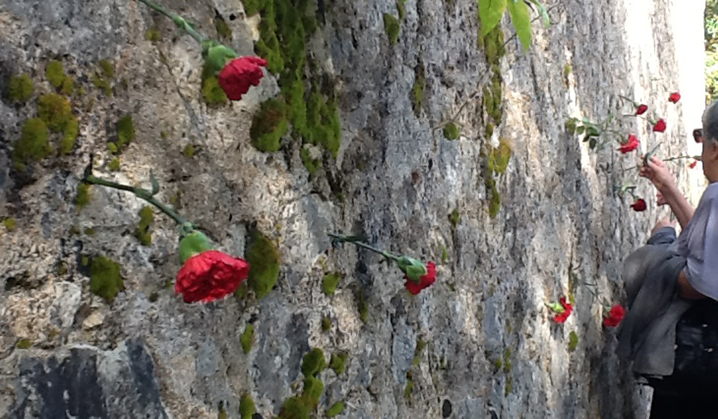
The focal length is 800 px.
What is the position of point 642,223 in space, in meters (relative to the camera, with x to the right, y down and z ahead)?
(1.38, 0.07, 3.92)

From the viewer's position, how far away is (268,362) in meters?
1.44

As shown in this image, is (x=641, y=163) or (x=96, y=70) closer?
(x=96, y=70)

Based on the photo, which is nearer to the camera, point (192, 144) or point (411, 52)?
point (192, 144)

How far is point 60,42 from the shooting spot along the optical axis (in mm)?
1106

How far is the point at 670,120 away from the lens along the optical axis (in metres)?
4.70

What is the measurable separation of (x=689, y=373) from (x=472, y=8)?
1384 mm

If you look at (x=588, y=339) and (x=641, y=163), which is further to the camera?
(x=641, y=163)

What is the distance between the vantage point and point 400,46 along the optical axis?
188 centimetres

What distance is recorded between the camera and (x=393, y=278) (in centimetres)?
181

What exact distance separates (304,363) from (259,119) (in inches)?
18.3

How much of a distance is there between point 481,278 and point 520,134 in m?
0.56

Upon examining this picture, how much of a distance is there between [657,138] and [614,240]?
1.11m

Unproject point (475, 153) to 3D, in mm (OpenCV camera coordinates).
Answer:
(326, -155, 2233)

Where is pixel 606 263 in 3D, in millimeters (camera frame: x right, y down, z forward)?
(1017, 223, 3309)

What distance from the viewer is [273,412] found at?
1441 millimetres

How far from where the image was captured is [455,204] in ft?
6.95

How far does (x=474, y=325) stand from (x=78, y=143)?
133cm

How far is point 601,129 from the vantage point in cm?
307

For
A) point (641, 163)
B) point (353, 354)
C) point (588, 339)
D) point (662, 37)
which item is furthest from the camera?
point (662, 37)

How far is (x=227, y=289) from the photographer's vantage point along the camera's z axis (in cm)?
104

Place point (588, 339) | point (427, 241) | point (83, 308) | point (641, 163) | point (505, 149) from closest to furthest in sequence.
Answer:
point (83, 308), point (427, 241), point (505, 149), point (588, 339), point (641, 163)

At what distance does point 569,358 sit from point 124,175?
2.03 meters
